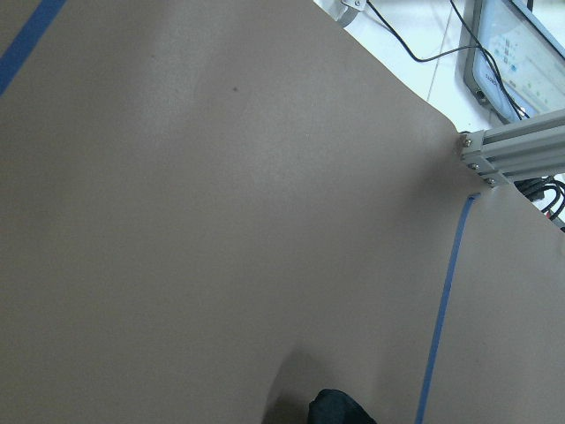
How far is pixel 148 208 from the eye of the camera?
0.853 feet

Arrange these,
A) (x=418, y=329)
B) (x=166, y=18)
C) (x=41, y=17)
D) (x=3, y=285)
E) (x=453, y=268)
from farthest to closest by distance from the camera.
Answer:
1. (x=453, y=268)
2. (x=418, y=329)
3. (x=166, y=18)
4. (x=41, y=17)
5. (x=3, y=285)

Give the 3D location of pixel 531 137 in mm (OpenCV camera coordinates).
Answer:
(229, -71, 377)

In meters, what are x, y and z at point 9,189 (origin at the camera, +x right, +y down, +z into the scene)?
(-0.148, -0.013, 0.221)

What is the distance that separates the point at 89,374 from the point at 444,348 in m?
0.316

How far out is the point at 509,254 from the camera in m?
0.478

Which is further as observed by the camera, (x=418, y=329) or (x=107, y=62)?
(x=418, y=329)

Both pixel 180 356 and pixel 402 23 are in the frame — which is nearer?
pixel 180 356

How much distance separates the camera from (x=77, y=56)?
245 millimetres

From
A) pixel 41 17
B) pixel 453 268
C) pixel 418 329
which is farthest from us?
pixel 453 268

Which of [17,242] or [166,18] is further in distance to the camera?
[166,18]

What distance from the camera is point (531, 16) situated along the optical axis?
72.8 cm

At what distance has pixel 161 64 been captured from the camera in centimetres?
27.3

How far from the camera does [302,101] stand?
335 millimetres

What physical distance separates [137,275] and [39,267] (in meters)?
0.053

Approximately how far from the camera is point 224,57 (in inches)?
11.79

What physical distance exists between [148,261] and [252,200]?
0.085 metres

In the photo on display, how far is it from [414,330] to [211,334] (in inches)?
7.84

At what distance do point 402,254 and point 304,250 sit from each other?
0.111 meters

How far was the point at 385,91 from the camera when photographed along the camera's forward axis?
15.30 inches

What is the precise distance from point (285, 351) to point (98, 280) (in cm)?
14.1

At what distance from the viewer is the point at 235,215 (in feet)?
0.959

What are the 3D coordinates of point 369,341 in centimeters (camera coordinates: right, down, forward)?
(7.3, 10.7, 34.6)
